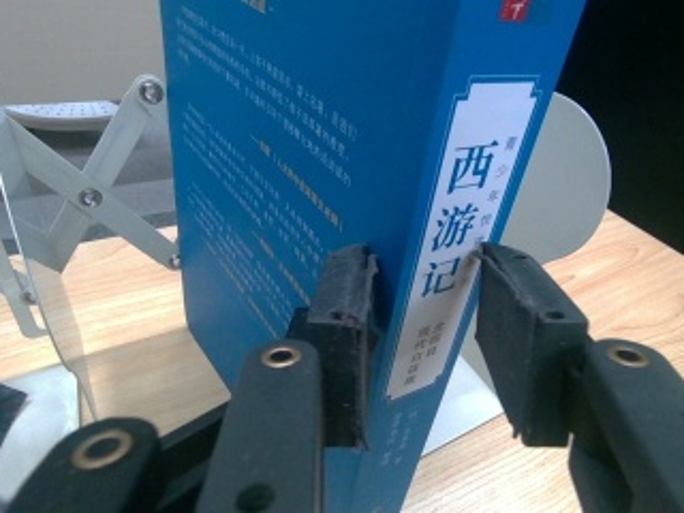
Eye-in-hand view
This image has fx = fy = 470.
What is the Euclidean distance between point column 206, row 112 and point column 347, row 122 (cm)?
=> 11.4 cm
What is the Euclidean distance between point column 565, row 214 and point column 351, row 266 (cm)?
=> 15.5 cm
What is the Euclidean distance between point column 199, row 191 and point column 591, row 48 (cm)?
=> 137.8 cm
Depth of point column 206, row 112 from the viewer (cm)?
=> 18.8 cm
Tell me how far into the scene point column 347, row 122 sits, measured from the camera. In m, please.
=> 0.093 m
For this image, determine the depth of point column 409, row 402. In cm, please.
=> 12.4 cm
